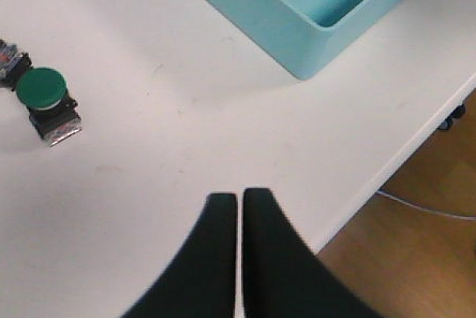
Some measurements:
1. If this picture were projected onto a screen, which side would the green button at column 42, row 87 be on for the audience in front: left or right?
Left.
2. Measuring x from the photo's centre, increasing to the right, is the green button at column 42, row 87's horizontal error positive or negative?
Negative.
